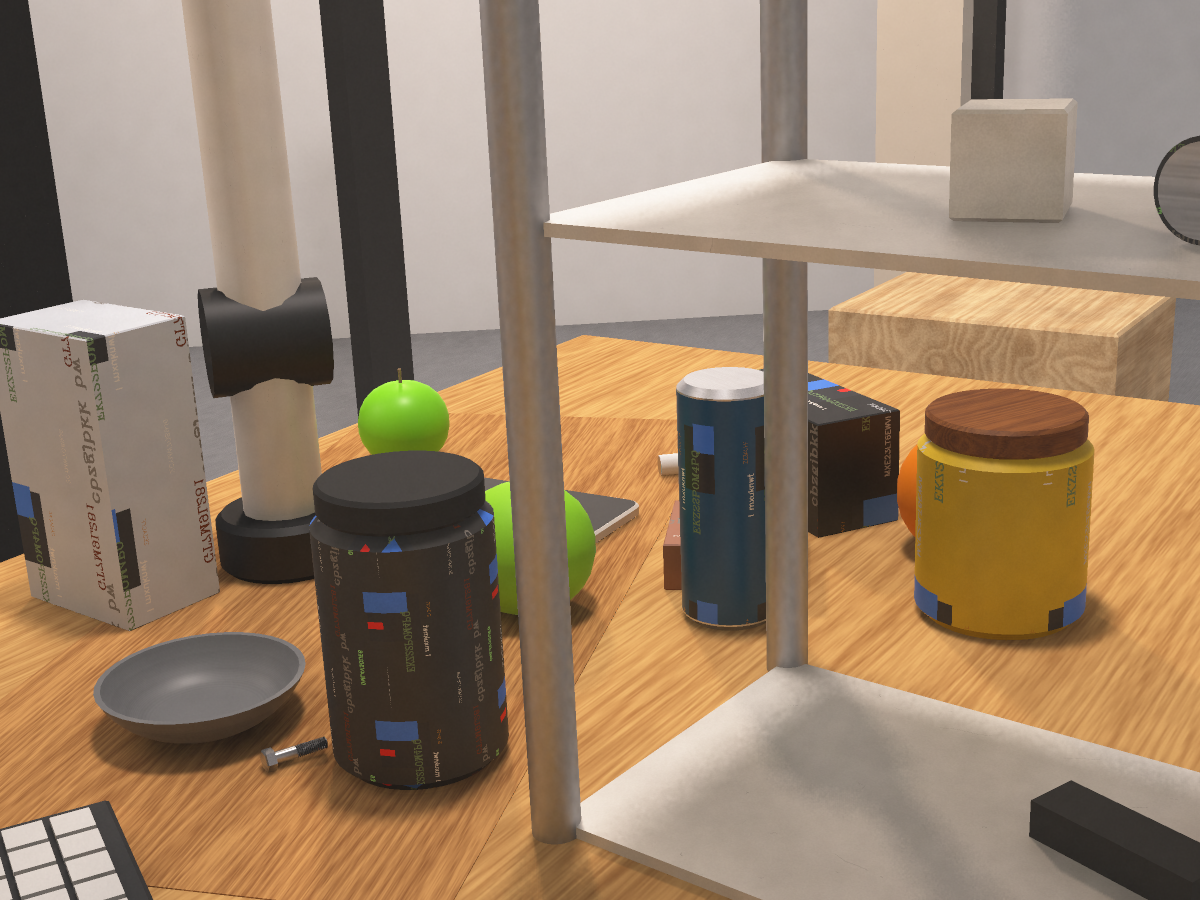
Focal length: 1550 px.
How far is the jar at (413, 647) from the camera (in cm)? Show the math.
Real span ≈ 14.9 cm
Endpoints: (394, 452), (428, 788)
Apparent span = √((428 - 394)² + (788 - 452)²) = 338 px
Depth = focal length × real span / apparent span = 1550 × 14.9 / 338 = 68.3 cm
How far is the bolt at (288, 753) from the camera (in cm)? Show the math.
Real span ≈ 3.1 cm
Endpoints: (261, 762), (326, 741)
Apparent span = √((326 - 261)² + (762 - 741)²) = 68 px
Depth = focal length × real span / apparent span = 1550 × 3.1 / 68 = 70.7 cm
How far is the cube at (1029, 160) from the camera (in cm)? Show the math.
Real span ≈ 4.0 cm
Endpoints: (950, 159), (1074, 161)
Apparent span = √((1074 - 950)² + (161 - 159)²) = 124 px
Depth = focal length × real span / apparent span = 1550 × 4.0 / 124 = 50.0 cm
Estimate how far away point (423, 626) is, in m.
0.653
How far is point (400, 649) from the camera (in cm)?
65.5
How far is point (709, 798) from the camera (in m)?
0.656
